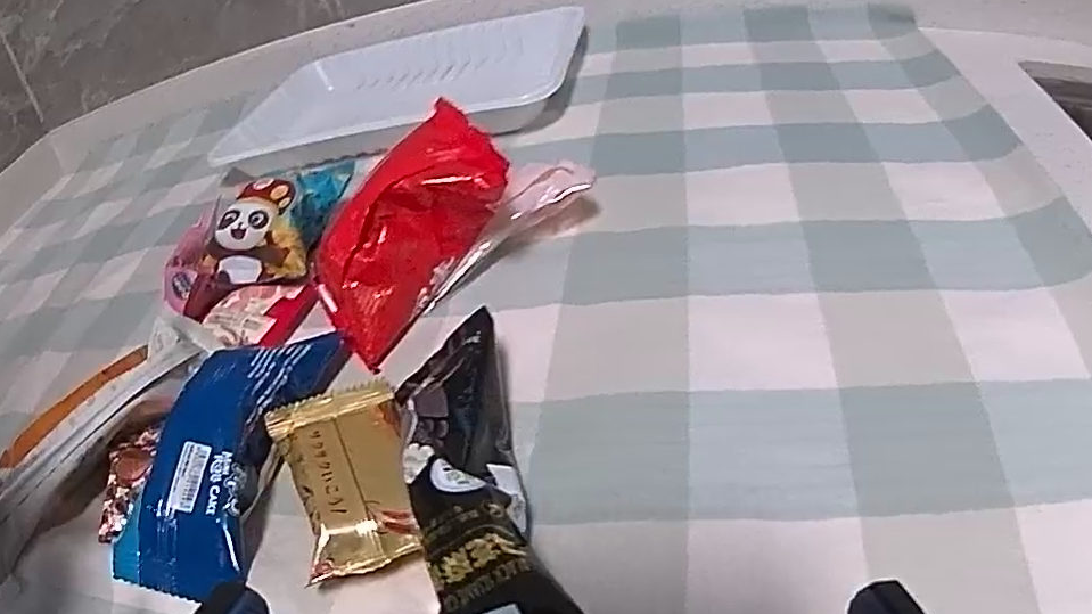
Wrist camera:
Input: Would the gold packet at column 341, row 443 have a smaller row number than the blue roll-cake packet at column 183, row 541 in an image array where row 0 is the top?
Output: yes
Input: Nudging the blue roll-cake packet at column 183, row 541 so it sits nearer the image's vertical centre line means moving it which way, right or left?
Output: right
